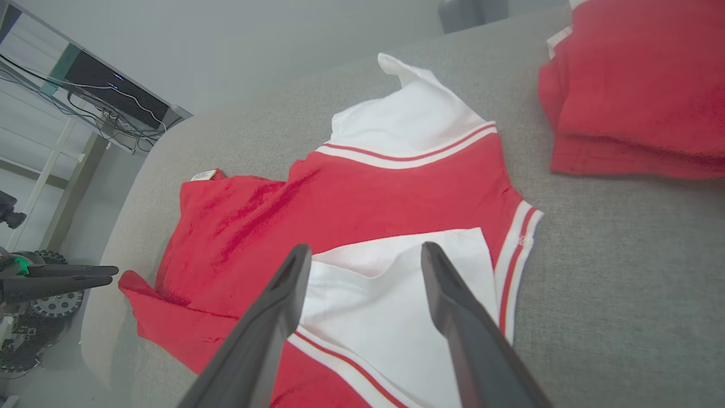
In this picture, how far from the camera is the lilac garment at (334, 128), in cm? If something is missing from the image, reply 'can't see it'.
can't see it

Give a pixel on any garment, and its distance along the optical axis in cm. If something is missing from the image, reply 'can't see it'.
(397, 199), 22.6 centimeters

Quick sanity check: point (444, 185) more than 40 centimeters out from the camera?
no

